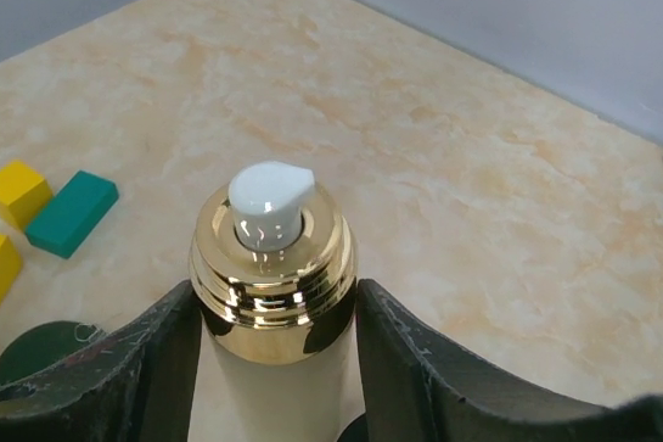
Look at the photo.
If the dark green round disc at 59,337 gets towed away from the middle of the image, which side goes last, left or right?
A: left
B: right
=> B
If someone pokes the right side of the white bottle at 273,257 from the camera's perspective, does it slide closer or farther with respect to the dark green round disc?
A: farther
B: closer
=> B
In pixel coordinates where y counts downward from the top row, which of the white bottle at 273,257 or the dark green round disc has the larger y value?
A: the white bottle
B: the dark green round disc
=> B
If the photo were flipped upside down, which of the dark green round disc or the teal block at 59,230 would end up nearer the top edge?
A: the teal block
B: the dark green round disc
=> B
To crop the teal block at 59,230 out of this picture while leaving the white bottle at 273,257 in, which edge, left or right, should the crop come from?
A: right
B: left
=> B
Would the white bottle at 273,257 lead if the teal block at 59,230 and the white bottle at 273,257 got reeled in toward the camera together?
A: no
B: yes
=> B
